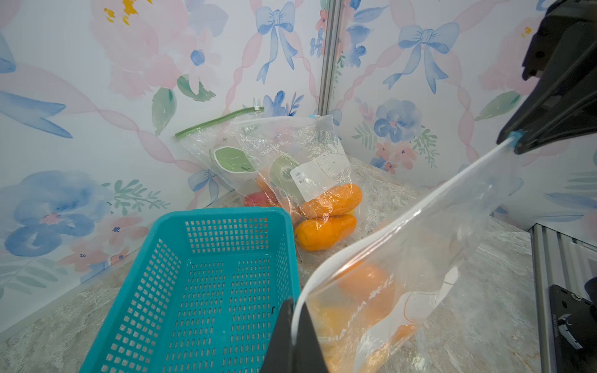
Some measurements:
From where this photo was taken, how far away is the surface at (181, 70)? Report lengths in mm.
421 mm.

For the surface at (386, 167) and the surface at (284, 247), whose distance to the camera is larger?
The surface at (386, 167).

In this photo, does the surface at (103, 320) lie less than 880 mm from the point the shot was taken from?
Yes.

